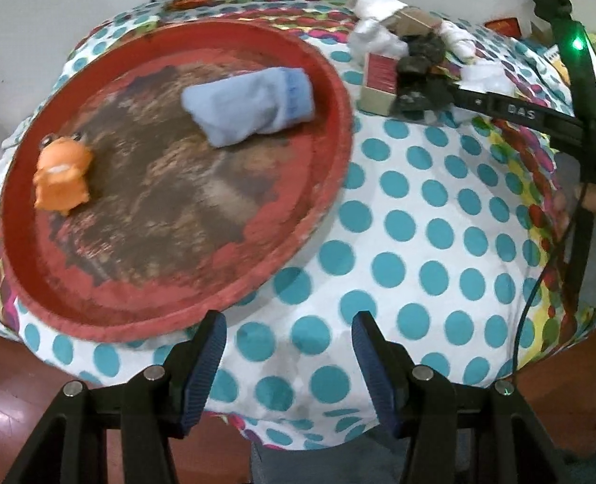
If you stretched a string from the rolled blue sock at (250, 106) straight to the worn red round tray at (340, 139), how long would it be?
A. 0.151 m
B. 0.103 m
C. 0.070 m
C
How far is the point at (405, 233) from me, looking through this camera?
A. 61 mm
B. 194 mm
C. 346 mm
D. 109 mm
B
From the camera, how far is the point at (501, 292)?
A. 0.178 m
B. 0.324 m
A
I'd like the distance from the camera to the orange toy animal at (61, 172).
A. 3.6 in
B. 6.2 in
B
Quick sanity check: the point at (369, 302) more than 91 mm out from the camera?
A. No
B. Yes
B
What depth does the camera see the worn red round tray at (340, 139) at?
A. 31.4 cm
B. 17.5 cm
B
